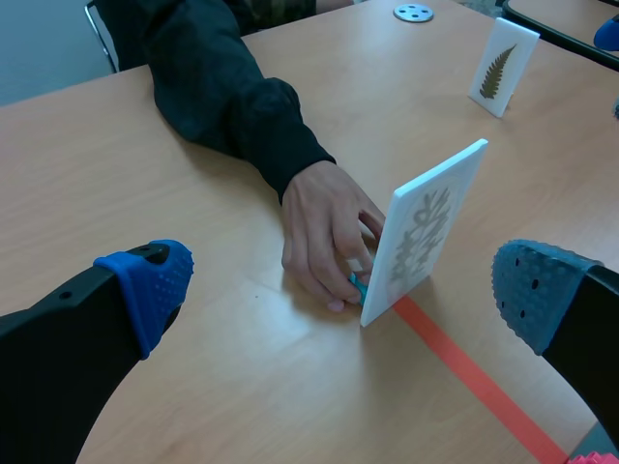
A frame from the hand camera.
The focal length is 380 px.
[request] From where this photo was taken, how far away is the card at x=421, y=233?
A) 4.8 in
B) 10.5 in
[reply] B) 10.5 in
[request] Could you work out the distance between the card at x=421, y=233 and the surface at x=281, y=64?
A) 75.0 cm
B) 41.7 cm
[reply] B) 41.7 cm
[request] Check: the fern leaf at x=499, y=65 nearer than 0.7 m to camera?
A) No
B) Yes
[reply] B) Yes
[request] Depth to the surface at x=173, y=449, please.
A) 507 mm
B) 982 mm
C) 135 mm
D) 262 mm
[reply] D) 262 mm
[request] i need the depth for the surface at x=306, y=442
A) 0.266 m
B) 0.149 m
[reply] A) 0.266 m
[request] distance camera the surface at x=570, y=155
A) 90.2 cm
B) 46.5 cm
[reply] B) 46.5 cm
